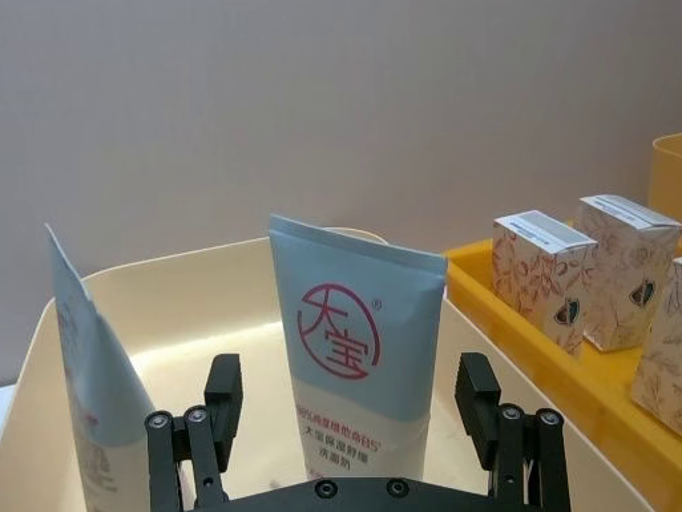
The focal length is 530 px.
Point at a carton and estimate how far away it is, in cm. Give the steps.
Position in the image: (541, 257)
Edges: (494, 273), (590, 288)
Size in pixels = sqrt((590 - 494)^2 + (288 - 273)^2) = 97 px
True size: about 6.4 cm
Depth = focal length * true size / size in pixels = 530 * 6.4 / 97 = 35.0 cm
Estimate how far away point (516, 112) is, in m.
0.442
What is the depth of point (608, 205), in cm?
36.8
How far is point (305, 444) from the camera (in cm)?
23.0
